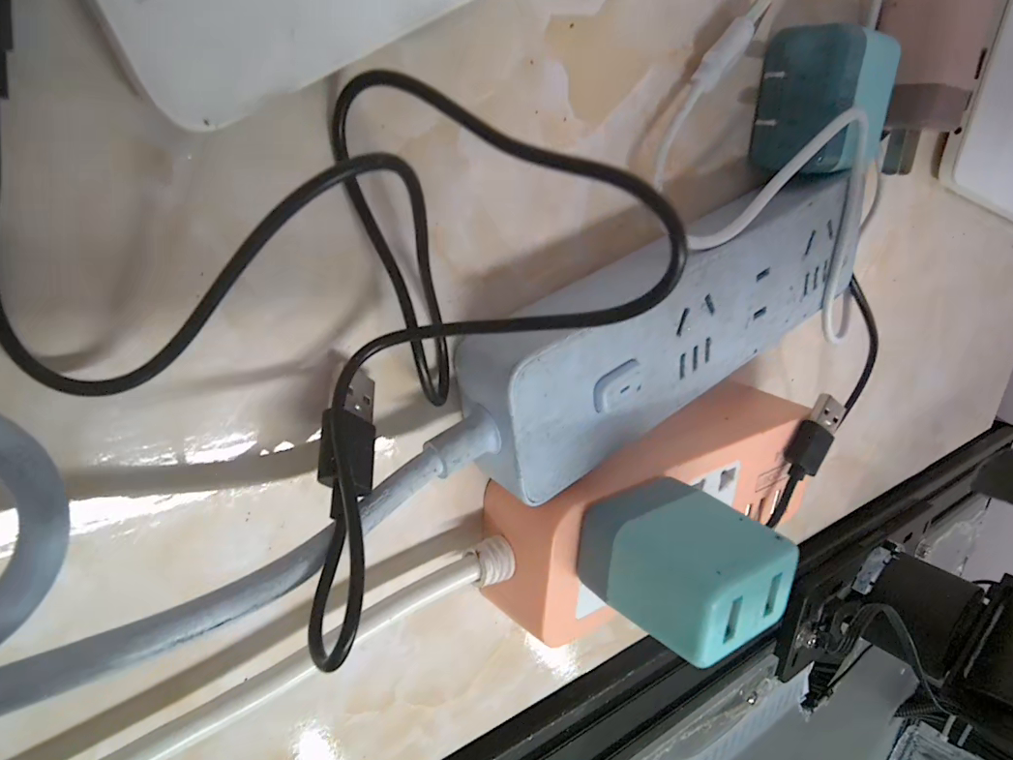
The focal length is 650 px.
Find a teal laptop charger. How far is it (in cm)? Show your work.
Location: (693, 568)
Opposite edges: (642, 628), (723, 503)
Size in the image = sqrt((723 - 642)**2 + (628 - 503)**2) = 149 px
Actual size ~ 4.1 cm
Distance = focal length * actual size / size in the image = 650 * 4.1 / 149 = 17.9 cm
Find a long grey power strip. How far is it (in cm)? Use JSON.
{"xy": [577, 391], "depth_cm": 17.3}
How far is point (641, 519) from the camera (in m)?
0.18
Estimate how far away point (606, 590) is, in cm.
18.7
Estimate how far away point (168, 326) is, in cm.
13.1
